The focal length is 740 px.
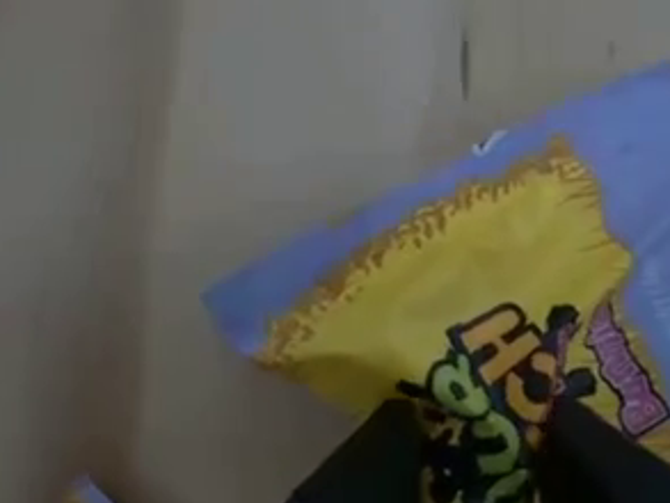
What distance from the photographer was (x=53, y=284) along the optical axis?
11.9cm

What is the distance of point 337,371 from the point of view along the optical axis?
0.103 meters

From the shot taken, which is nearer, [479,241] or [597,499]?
[597,499]

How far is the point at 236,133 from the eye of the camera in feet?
0.395

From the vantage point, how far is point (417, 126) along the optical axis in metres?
0.120

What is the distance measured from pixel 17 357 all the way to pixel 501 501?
0.253ft

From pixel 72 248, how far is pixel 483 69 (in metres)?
0.071

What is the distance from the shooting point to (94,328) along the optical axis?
4.67 inches

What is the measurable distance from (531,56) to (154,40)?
0.060 meters

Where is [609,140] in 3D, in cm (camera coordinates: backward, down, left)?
(-10.8, -1.6, -4.1)

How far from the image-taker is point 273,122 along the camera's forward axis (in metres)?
0.120

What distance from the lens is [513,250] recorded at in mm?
104

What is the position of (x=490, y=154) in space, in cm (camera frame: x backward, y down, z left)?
(-11.2, -1.5, -2.4)

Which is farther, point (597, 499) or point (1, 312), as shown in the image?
point (1, 312)

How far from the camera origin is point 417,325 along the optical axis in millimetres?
102

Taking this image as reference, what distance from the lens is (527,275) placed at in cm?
10.4

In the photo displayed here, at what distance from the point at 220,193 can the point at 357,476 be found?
0.189 ft

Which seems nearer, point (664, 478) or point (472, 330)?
point (664, 478)

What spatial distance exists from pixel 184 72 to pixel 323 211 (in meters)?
0.031

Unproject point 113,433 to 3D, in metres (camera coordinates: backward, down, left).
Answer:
(-0.118, 0.029, 0.035)

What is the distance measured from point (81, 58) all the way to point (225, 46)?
0.023 metres
